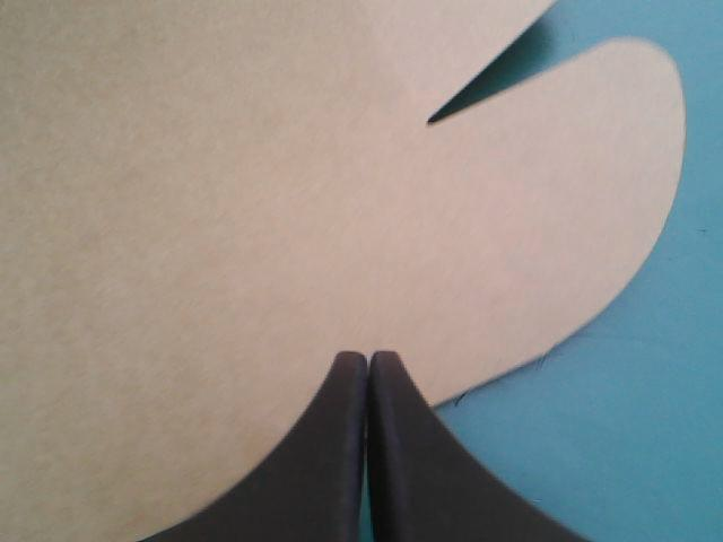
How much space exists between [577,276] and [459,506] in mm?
147

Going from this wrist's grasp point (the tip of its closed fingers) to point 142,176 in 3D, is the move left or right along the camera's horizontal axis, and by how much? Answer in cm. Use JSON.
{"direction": "left", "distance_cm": 8.1}

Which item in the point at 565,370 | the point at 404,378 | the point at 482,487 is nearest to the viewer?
the point at 482,487

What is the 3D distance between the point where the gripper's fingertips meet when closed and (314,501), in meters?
0.056

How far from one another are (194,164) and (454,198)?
0.317 ft

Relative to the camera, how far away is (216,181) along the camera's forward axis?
206 millimetres

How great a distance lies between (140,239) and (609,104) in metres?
0.181

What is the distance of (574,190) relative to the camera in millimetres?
206

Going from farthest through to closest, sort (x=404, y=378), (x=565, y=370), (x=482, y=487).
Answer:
(x=565, y=370)
(x=404, y=378)
(x=482, y=487)

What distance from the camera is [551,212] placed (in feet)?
0.667

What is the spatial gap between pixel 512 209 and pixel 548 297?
34 millimetres

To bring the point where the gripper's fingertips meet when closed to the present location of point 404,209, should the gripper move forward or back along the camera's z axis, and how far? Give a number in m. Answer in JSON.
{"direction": "forward", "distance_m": 0.082}

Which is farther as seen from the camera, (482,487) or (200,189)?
(200,189)

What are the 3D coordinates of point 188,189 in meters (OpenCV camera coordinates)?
(-0.063, -0.020, 0.205)

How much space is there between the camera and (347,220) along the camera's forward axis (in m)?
0.203

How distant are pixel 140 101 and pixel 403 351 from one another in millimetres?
135

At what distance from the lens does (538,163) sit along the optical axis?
209 millimetres

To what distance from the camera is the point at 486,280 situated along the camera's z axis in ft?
0.644

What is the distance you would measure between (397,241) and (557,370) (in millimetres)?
69

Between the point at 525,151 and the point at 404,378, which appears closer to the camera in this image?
the point at 404,378

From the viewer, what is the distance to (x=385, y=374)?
0.104m

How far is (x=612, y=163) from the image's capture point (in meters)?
0.208

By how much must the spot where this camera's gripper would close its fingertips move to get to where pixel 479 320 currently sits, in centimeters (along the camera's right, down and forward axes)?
(4.0, -0.6, 7.0)

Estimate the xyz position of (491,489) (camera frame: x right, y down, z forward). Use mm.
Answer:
(17, 31, 71)

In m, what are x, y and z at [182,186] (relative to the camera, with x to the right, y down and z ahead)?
(-0.065, -0.021, 0.205)

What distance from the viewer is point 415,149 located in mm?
210
